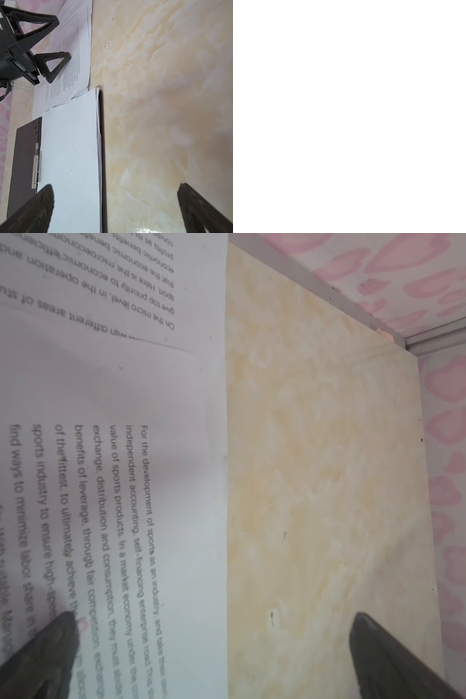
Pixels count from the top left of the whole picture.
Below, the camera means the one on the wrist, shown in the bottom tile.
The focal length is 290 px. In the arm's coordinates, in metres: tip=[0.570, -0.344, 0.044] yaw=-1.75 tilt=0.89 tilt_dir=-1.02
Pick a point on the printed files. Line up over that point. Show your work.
Printed files: pixel (35, 433)
Spot straight below the gripper: (161, 607)
Error right in the image ≈ -0.046 m
Error up in the image ≈ 0.060 m
Image right, in the arm's axes = (cos(yaw), sin(yaw)) = (cos(-1.75), sin(-1.75)) = (-0.178, -0.984)
Image up, in the arm's axes = (-sin(yaw), cos(yaw)) = (0.984, -0.178)
Move = error right × image right + error up × image up = -0.046 × (-0.178, -0.984) + 0.060 × (0.984, -0.178) = (0.067, 0.035) m
New position = tip + move = (0.570, -0.344) + (0.067, 0.035) = (0.637, -0.309) m
Length of the move = √(0.067² + 0.035²) = 0.076 m
Lined up before moving (within 0.02 m)? 0.076 ≥ 0.02, so no
